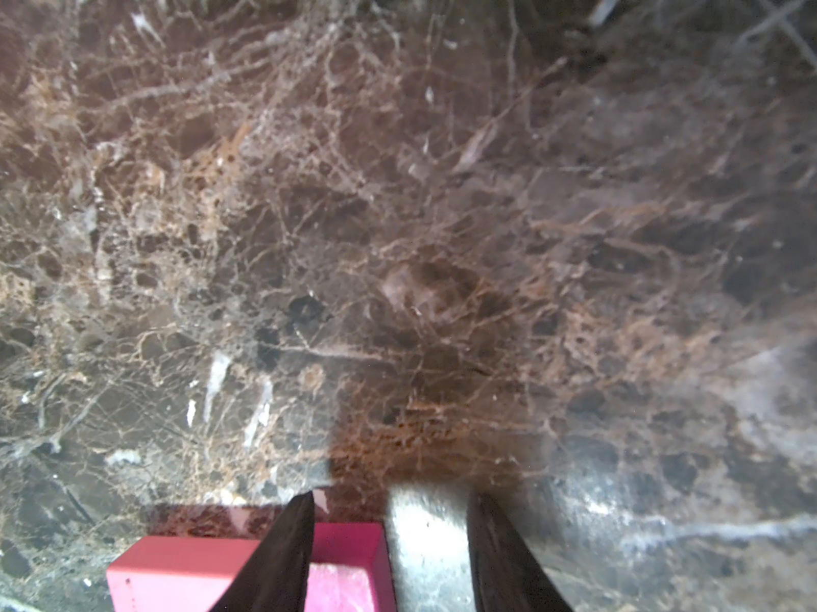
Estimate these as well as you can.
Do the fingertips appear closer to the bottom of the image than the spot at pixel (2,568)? no
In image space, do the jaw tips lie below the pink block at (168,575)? no
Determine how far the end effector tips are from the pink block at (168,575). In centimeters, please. 7.3
